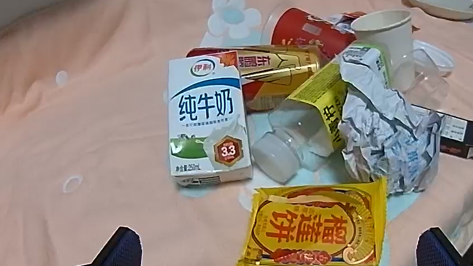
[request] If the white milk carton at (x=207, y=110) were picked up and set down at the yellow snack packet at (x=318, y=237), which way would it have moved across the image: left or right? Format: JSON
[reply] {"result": "right"}
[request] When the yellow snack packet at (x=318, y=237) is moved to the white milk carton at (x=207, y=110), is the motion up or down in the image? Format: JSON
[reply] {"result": "up"}
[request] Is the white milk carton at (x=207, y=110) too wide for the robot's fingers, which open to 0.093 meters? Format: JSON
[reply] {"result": false}
